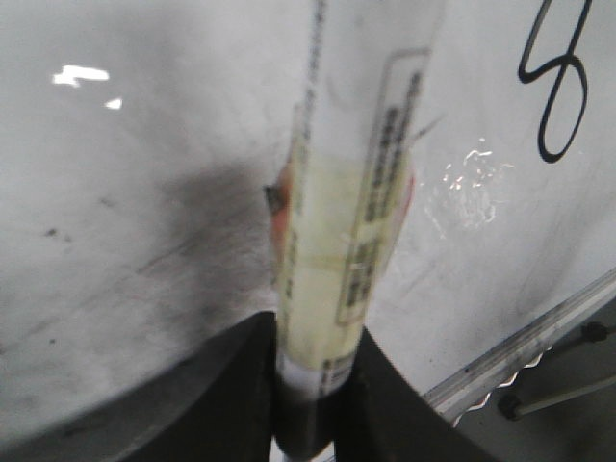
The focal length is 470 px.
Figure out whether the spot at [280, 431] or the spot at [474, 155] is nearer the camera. The spot at [280, 431] is closer.
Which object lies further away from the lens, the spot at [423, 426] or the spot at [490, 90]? Looks like the spot at [490, 90].
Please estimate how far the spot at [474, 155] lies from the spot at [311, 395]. Estimated: 10.8 centimeters.
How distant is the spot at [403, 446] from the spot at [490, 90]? 12.1 centimeters
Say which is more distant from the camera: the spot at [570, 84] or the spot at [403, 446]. That's the spot at [570, 84].
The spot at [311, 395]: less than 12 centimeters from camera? Yep
